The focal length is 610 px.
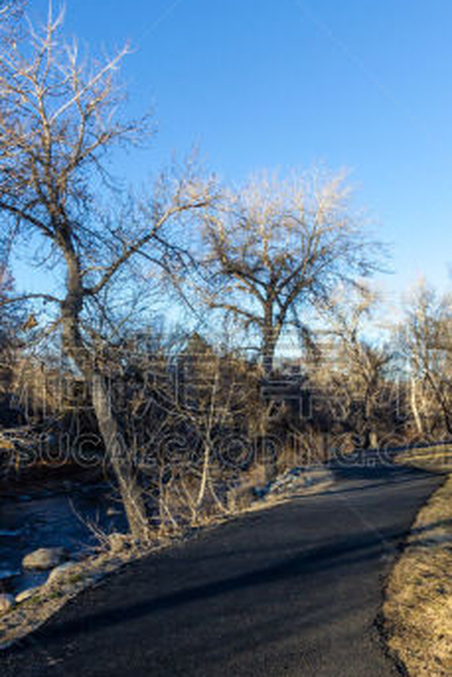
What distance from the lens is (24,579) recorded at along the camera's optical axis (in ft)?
34.7

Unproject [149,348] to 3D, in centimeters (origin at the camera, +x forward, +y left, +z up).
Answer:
(1249, 155, -32)

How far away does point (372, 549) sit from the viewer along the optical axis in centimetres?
805

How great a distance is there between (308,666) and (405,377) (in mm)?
33710

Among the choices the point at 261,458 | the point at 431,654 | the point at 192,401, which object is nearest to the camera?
the point at 431,654

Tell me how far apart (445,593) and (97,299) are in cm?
841

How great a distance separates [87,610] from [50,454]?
7.30 meters

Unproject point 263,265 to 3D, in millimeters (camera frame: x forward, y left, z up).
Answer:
(23444, -1473, 2548)

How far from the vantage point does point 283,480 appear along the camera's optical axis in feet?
52.7

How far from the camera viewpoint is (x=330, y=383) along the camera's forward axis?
28.6 meters

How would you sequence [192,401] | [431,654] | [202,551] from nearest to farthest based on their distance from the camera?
[431,654] < [202,551] < [192,401]

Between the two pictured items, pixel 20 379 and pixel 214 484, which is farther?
pixel 214 484

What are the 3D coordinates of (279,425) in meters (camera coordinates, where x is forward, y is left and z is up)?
(21.73, -1.97, -3.34)

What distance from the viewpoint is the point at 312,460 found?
21.8 m

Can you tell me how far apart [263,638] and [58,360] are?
25.6 ft

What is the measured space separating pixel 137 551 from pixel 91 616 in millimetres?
2861

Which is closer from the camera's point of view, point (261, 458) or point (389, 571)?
point (389, 571)

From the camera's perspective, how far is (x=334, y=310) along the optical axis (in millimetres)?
26037

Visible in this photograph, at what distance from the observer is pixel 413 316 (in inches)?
1382

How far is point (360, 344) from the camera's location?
28842 millimetres

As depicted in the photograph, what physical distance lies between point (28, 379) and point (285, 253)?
14704 millimetres

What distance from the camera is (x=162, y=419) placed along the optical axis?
1214 cm
